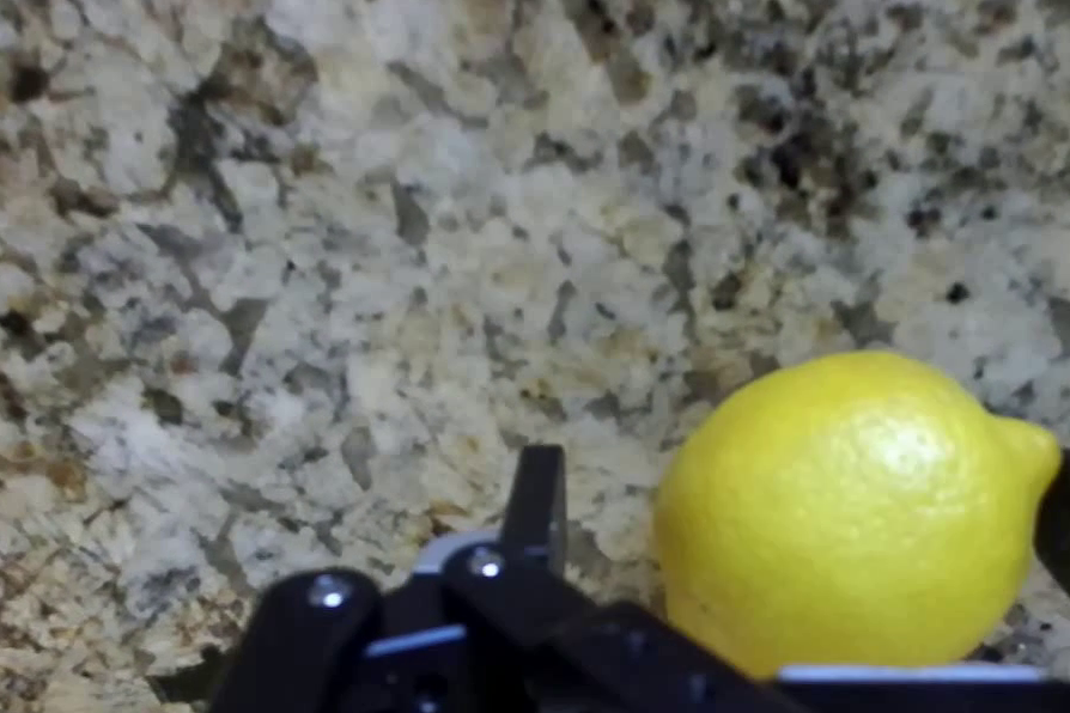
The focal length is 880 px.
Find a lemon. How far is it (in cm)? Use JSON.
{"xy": [849, 494], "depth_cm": 13.0}
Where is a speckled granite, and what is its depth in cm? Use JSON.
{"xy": [328, 231], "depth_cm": 16.4}
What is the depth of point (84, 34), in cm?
15.0
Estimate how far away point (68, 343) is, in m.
0.172
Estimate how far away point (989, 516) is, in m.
0.132
